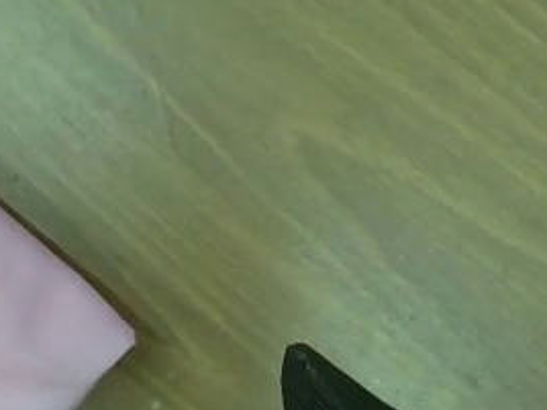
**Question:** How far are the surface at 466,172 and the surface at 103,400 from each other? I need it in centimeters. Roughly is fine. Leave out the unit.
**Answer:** 13

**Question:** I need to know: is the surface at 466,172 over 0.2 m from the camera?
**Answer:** yes

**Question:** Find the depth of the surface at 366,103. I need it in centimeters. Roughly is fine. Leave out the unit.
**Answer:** 25

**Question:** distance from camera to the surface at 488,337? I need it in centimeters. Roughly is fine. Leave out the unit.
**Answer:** 25

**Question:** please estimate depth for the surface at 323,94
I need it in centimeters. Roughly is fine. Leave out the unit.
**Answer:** 25

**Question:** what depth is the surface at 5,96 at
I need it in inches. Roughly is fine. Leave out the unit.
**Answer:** 10

